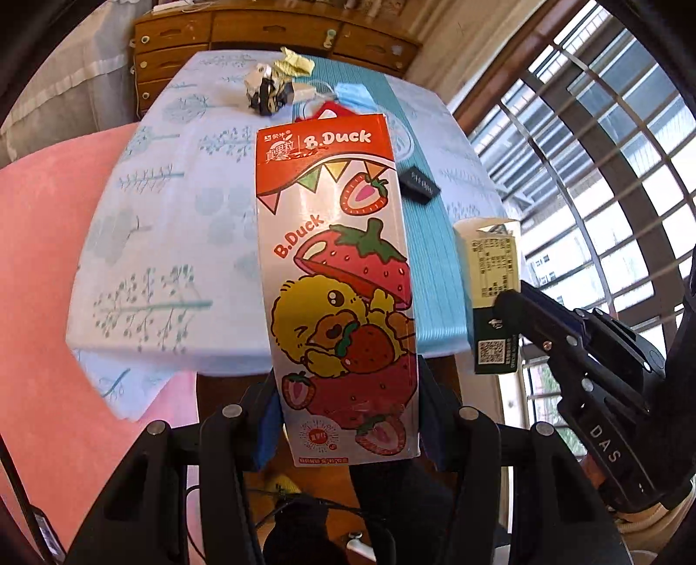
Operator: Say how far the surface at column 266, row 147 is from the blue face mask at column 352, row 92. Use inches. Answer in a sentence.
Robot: Between the surface at column 266, row 147 and the blue face mask at column 352, row 92, the distance is 17.1 in.
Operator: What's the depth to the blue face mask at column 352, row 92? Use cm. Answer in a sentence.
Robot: From where the picture was taken, the blue face mask at column 352, row 92 is about 38.7 cm away.
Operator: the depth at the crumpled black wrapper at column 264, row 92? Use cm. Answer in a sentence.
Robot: The z-distance from the camera to the crumpled black wrapper at column 264, row 92 is 27.9 cm.
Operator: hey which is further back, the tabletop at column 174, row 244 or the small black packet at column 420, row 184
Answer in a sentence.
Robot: Given the tabletop at column 174, row 244 and the small black packet at column 420, row 184, the farther one from the lens is the small black packet.
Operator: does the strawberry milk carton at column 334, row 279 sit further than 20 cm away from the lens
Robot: nope
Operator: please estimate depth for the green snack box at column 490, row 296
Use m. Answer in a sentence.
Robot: The green snack box at column 490, row 296 is at a depth of 0.131 m.
